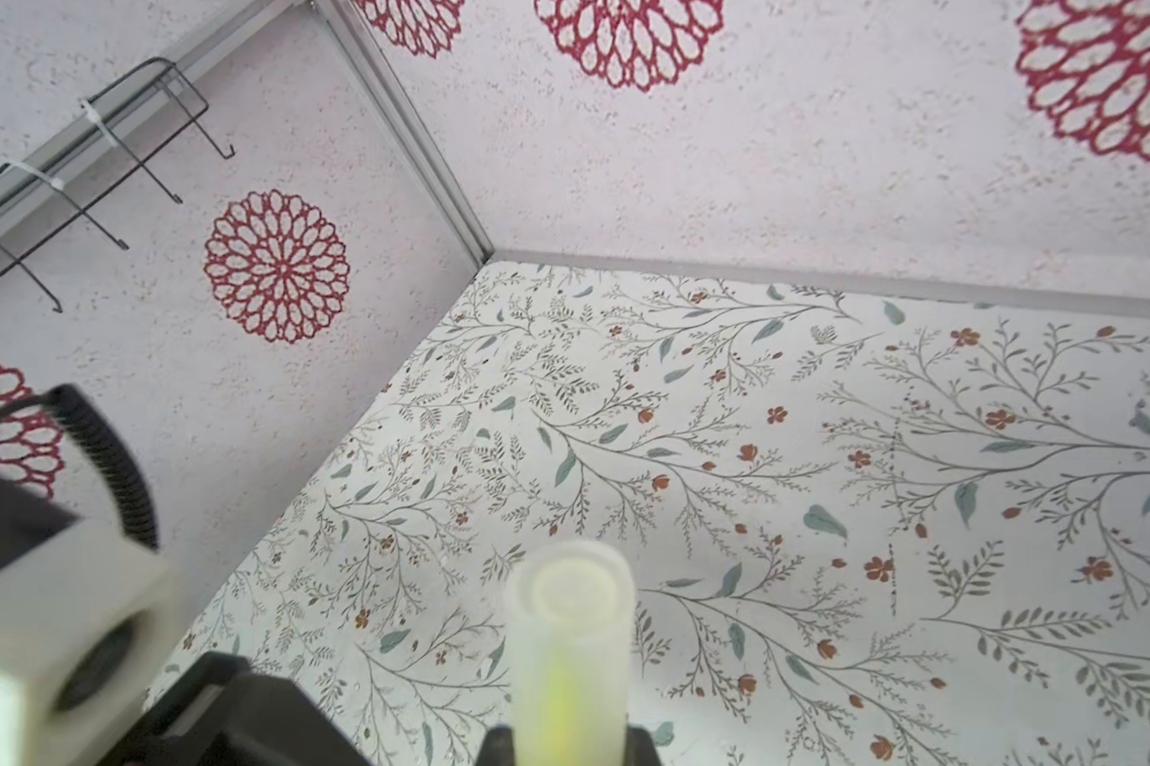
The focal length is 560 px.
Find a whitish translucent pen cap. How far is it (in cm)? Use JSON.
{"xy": [577, 756], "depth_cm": 7.0}
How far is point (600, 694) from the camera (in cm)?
6.8
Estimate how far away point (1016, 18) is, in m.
0.357
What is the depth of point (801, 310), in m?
0.524
